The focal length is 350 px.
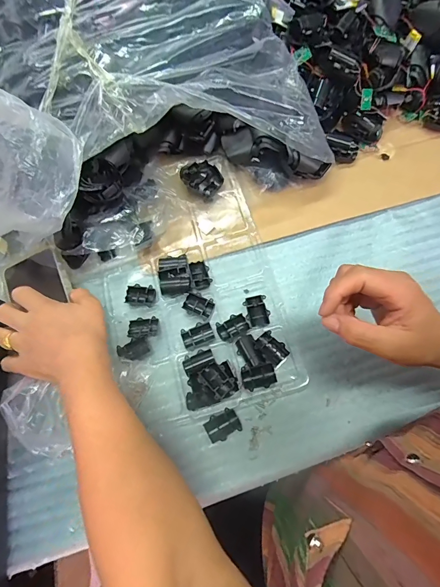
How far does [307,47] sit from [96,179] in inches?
13.42

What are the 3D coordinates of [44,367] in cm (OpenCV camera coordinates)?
(-18.0, 7.6, 35.4)

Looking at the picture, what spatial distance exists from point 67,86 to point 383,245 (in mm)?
427

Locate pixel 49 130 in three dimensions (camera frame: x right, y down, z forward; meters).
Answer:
(-0.164, -0.157, 0.333)

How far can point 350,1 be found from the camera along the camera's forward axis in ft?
1.563

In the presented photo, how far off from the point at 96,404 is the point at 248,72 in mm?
425

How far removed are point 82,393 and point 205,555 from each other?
16.5 cm

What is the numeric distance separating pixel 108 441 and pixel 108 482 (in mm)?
31

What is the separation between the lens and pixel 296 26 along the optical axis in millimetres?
461

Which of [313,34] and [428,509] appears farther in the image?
[313,34]

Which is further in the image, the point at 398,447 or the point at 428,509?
the point at 398,447

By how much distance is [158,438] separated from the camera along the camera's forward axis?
1.276 feet

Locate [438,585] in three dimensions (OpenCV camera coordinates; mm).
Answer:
(107, 143, 169)

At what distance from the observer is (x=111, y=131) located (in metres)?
0.394

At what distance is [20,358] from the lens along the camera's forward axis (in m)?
0.371

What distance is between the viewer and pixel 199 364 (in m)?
0.404

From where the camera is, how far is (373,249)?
0.457 m

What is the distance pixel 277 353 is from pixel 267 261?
0.416ft

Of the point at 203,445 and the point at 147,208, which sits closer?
the point at 203,445

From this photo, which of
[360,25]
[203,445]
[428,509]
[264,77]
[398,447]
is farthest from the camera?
[360,25]

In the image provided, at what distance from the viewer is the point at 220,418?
0.384 m

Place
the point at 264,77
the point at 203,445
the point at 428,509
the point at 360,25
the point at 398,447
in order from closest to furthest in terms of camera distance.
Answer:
the point at 428,509, the point at 398,447, the point at 203,445, the point at 264,77, the point at 360,25

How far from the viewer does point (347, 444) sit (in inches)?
14.85
